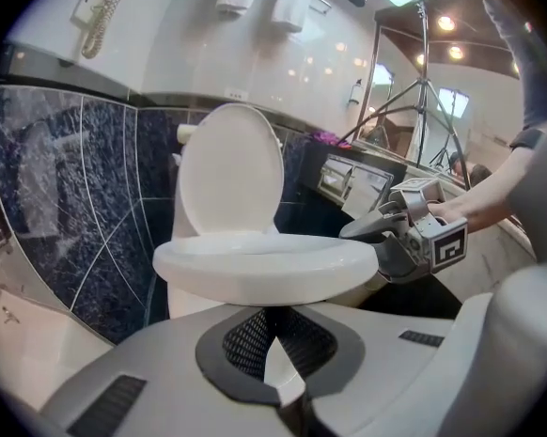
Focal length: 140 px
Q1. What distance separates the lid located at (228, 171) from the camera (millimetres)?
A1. 442 mm

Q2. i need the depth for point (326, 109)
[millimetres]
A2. 649 mm

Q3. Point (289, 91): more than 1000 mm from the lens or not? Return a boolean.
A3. false

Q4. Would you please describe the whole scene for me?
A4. A white toilet with its lid raised stands in a bathroom with dark blue marbled tiles and pale upper walls. On the right, a person's arm holds a grey device with a black-and-white square marker, near a large mirror reflecting lights and a tripod-like stand. Part of a grey gripper with black mesh fills the bottom of the view.

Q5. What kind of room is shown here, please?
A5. A bathroom.

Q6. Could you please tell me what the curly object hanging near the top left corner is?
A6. It is a light-coloured coiled cord, like one on a wall telephone or hair dryer.

